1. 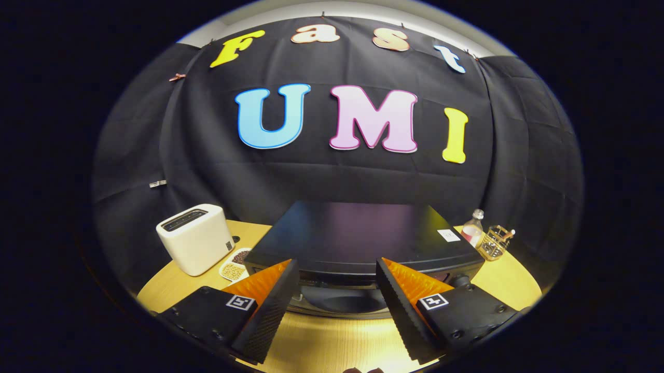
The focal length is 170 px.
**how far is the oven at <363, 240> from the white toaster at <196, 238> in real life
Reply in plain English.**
In the real scene, the white toaster at <196, 238> and the oven at <363, 240> are separated by 37.8 cm, point to point.

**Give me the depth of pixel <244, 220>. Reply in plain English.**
Looking through the camera, pixel <244, 220> is about 67.3 cm away.

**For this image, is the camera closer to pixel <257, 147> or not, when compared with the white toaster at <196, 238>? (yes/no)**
No.

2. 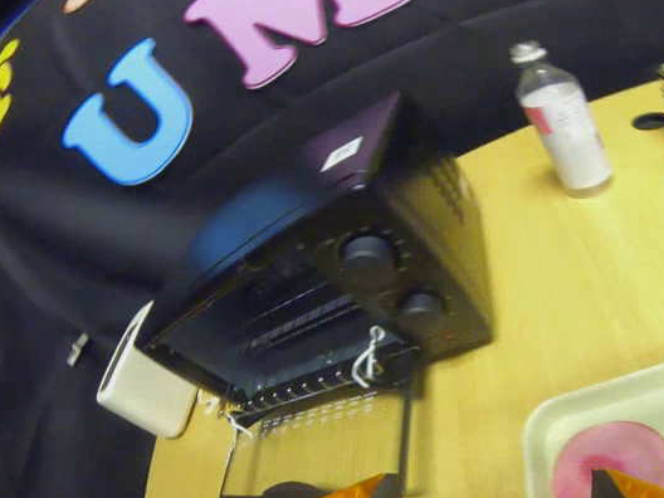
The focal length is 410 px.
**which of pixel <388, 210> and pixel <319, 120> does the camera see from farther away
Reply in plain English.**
Checking pixel <388, 210> against pixel <319, 120>, the farther from the camera turns out to be pixel <319, 120>.

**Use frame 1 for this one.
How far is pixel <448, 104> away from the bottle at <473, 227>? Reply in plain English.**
distance from pixel <448, 104> to the bottle at <473, 227> is roughly 65.9 cm

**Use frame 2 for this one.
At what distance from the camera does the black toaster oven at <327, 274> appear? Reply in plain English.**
Looking through the camera, the black toaster oven at <327, 274> is about 28.6 cm away.

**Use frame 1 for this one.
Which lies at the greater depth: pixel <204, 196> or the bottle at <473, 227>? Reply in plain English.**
Out of pixel <204, 196> and the bottle at <473, 227>, the one further from the camera is pixel <204, 196>.

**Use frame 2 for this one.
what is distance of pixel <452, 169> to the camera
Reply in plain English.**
Pixel <452, 169> is at a depth of 43.3 cm.

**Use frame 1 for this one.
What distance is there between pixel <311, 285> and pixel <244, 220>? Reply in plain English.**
The estimated distance from pixel <244, 220> to pixel <311, 285> is 64.3 cm.

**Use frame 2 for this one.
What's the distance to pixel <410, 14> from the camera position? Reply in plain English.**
Pixel <410, 14> lies at roughly 60.6 cm from the camera.

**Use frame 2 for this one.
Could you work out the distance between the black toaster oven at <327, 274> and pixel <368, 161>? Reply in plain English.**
Taking depth into account, the black toaster oven at <327, 274> and pixel <368, 161> are 9.1 cm apart.

